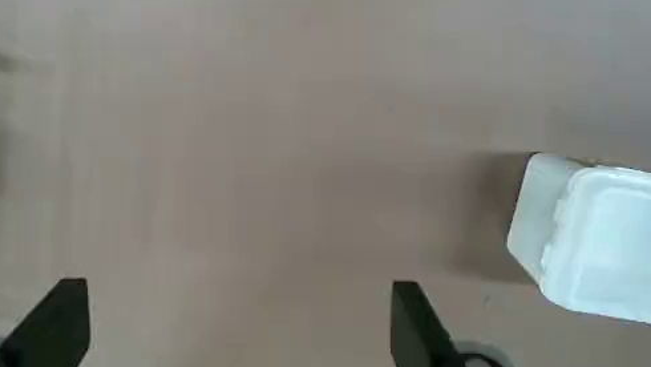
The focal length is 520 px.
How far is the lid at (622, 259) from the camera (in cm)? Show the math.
Actual size: about 14.7 cm
Edge pixels: (614, 315), (636, 172)
Size in pixels = sqrt((636 - 614)^2 + (315 - 172)^2) = 145 px
Depth = focal length * actual size / size in pixels = 520 * 14.7 / 145 = 52.7 cm
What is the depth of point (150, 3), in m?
0.598
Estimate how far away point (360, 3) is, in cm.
59.6
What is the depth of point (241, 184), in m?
0.636
